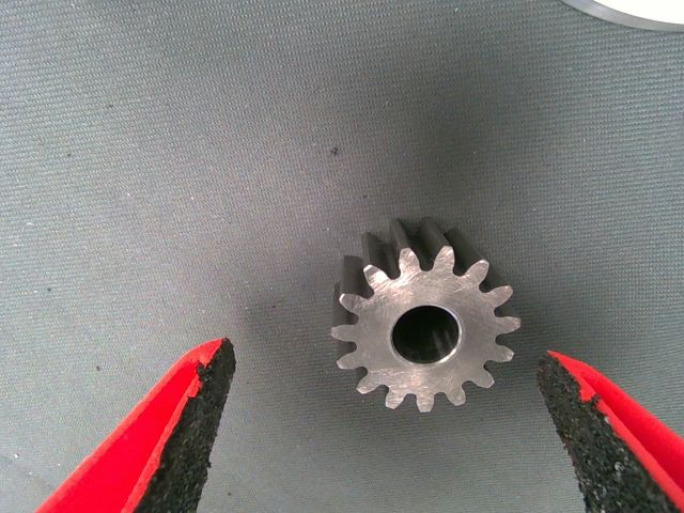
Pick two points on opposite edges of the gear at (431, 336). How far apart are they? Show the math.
True size ≈ 4.4 cm
Edges: (356, 258), (480, 386)
Size in the image = √((480 − 356)² + (386 − 258)²) = 178 px
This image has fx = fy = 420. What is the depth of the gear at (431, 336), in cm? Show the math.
Distance = focal length × true size / size in the image = 420 × 4.4 / 178 = 10.4 cm
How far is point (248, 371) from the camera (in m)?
0.126
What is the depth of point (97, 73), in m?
0.095
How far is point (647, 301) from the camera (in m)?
0.119
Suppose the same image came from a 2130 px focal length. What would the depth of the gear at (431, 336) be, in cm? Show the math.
Distance = focal length × true size / size in the image = 2130 × 4.4 / 178 = 52.7 cm
